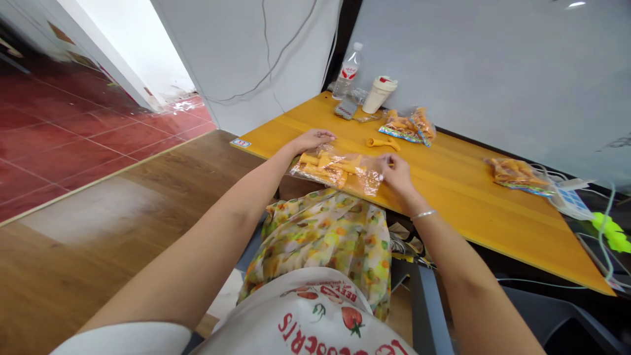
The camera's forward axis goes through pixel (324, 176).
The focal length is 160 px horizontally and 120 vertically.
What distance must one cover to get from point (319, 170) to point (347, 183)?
0.088 meters

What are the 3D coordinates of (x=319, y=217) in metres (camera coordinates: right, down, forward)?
(-0.016, 0.177, 0.504)

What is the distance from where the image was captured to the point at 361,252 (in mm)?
404

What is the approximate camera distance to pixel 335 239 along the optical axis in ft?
1.277

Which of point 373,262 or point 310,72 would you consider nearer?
point 373,262

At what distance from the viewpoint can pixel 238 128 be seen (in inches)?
51.54

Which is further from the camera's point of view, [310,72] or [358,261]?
[310,72]

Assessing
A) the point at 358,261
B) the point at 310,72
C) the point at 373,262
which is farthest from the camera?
the point at 310,72

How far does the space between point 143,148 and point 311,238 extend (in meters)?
1.686

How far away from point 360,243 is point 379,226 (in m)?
0.106

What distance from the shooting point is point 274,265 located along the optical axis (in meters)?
0.355

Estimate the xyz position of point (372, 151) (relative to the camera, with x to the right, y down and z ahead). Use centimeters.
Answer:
(15.5, -10.7, 50.1)

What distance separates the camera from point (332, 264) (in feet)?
1.140

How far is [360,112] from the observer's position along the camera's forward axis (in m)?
0.663

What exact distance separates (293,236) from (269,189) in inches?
9.82

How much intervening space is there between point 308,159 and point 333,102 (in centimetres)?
46.1

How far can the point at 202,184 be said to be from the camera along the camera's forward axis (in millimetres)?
1009

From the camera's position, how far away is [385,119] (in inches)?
24.96

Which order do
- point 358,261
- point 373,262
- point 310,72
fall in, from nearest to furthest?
point 358,261 → point 373,262 → point 310,72

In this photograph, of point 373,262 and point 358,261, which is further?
point 373,262

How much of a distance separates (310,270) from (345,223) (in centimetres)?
16.9

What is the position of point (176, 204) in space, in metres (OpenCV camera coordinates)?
(-0.868, 0.221, 0.912)

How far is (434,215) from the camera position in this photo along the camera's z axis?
0.304 meters
